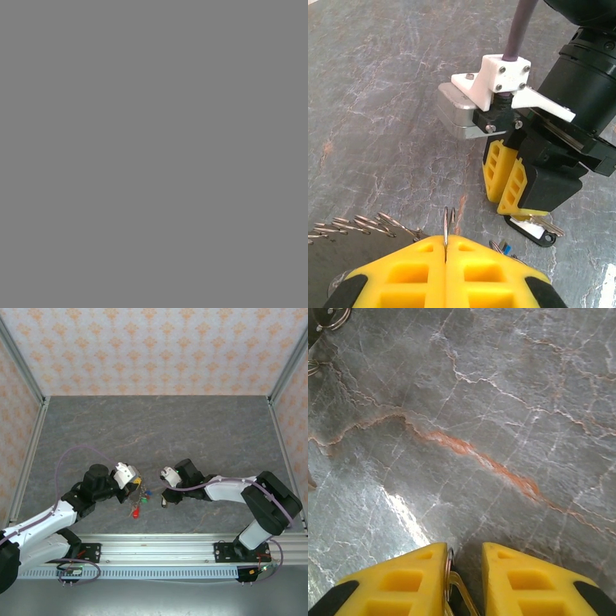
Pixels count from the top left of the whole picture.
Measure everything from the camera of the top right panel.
[request] Taking 12 centimetres as the threshold, is the black key seen at (532, 232) beyond it from the camera?
[reply] yep
[request] Taking 20 centimetres as the threshold, is the point at (343, 229) beyond it from the camera?
[reply] nope
[request] Taking 7 centimetres as the threshold, is the point at (466, 133) beyond it from the camera?
[reply] yep
[request] Taking 19 centimetres as the threshold, is the point at (381, 210) beyond it from the camera?
[reply] yep
[request] Taking 4 centimetres as the threshold, is the point at (400, 246) beyond it from the camera?
[reply] yep
[request] Taking 15 centimetres as the threshold, is the point at (555, 216) beyond it from the camera?
[reply] yep
[request] Which sits in front relative to the camera, the point at (573, 52) or the point at (329, 177)?
[reply] the point at (573, 52)
